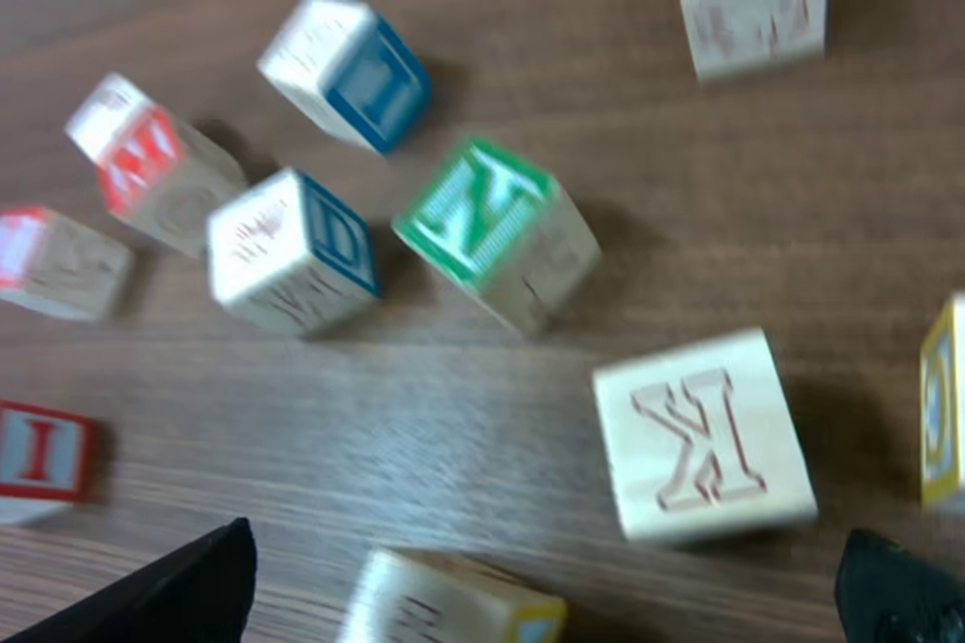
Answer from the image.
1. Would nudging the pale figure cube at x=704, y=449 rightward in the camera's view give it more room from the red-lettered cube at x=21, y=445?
yes
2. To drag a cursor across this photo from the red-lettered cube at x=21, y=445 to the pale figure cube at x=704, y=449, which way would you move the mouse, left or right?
right
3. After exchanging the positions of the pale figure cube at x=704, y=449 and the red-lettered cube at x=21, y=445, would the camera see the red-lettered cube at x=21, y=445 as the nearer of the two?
yes
